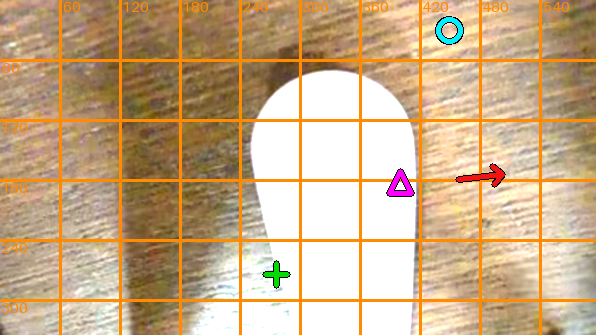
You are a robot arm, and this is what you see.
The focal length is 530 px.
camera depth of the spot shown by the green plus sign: 8.8 cm.
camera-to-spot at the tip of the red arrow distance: 7.7 cm.
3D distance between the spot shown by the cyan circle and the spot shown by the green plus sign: 4.7 cm.
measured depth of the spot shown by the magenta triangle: 7.7 cm.
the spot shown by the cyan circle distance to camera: 7.0 cm.
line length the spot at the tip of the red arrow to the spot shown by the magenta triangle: 1.6 cm.
